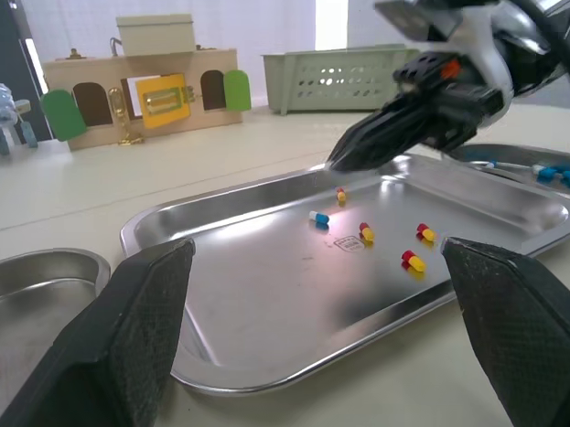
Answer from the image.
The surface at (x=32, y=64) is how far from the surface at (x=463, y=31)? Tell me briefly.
About 869 mm.
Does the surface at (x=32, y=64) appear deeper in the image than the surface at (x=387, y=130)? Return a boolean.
True
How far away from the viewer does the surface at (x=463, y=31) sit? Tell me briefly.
Maybe 200 mm.
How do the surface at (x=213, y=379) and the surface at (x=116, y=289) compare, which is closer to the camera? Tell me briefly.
The nearer one is the surface at (x=116, y=289).
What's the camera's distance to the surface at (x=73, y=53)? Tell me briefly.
Estimated at 598 mm.
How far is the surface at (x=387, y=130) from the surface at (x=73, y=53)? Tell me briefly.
Estimated: 600 mm.
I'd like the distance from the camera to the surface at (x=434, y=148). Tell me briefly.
Maybe 235 mm.
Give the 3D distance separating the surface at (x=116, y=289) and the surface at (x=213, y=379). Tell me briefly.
Just about 85 mm.
